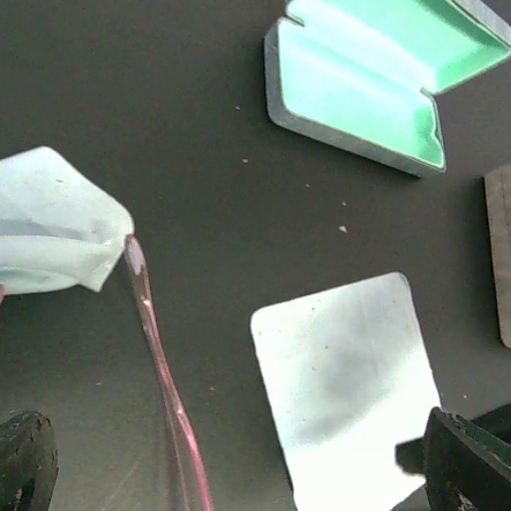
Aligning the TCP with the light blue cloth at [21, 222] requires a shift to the left.
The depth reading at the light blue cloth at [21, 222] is 0.174 meters.
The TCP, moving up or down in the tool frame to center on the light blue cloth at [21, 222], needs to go 0.016 meters up.
